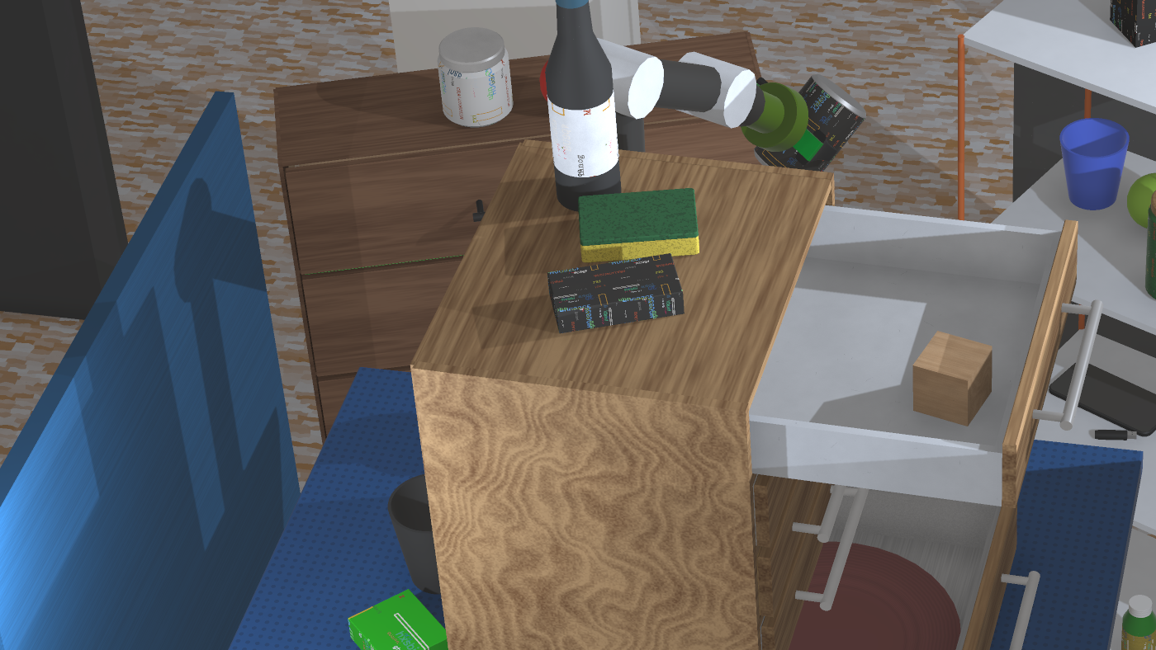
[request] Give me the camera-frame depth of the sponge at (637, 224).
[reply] roughly 3.01 meters
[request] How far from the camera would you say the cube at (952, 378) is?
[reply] roughly 2.90 meters
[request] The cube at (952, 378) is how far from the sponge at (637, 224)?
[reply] roughly 0.32 meters
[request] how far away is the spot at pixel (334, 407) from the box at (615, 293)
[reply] roughly 1.40 meters
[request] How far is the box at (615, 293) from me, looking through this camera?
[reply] roughly 2.93 meters
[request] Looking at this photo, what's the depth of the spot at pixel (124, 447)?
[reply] roughly 3.23 meters
